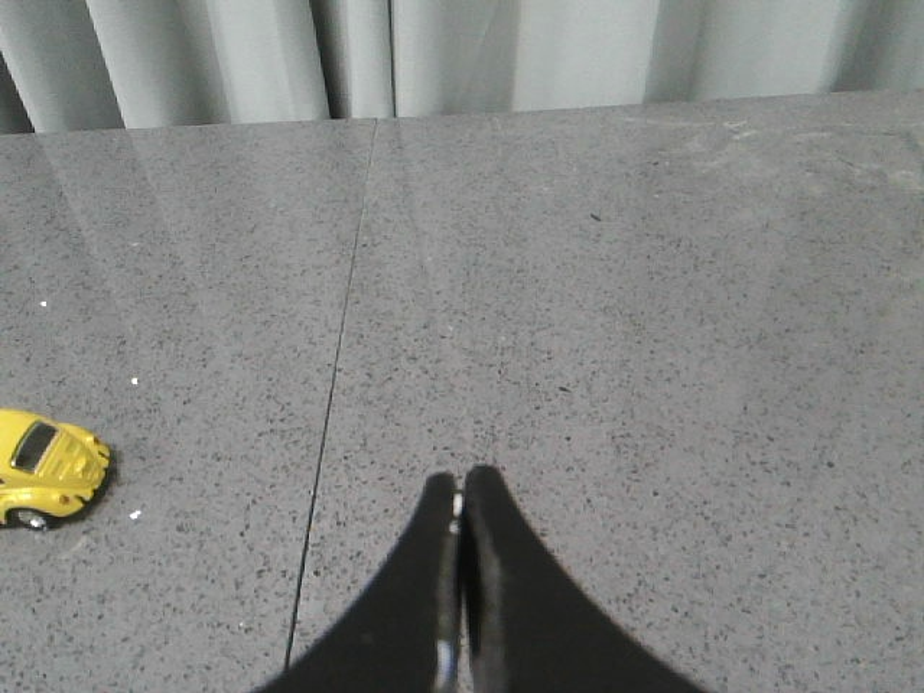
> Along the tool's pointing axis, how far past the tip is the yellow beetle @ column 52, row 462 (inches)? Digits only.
6.9
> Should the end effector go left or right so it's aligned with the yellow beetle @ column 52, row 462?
left
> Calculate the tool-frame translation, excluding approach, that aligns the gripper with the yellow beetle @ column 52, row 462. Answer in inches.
left: 7.2, down: 3.7
